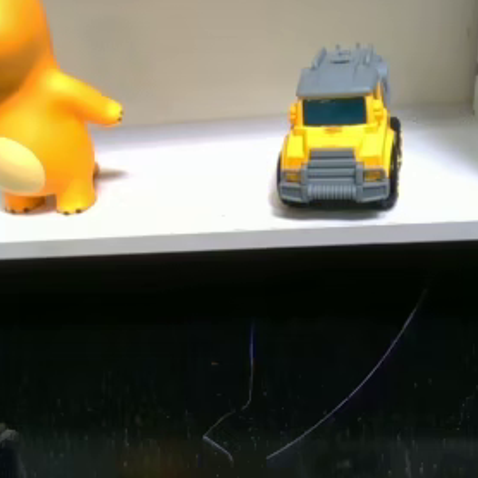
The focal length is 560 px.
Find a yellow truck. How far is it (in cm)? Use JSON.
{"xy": [341, 150], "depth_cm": 28.7}
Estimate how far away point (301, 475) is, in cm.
28.2
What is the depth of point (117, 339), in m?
0.396
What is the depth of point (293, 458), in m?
0.292
